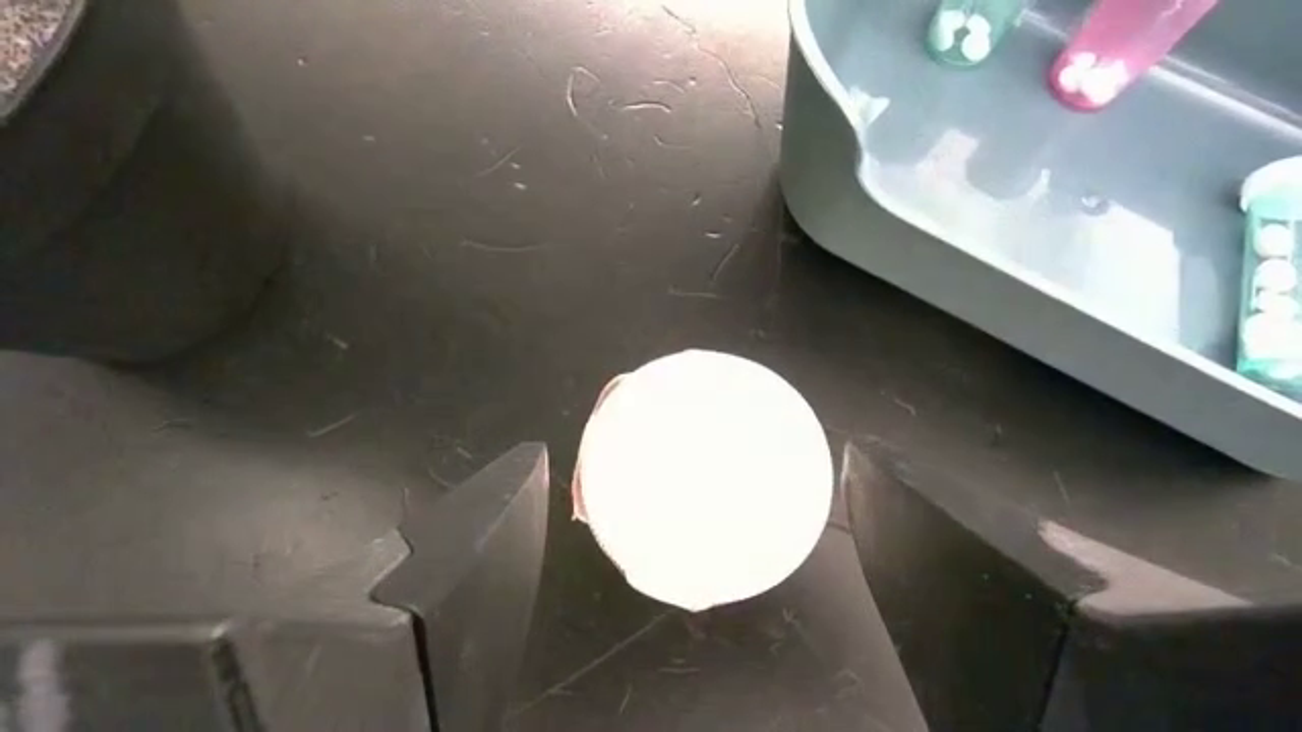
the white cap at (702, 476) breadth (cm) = 4.5
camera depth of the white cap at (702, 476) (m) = 0.118
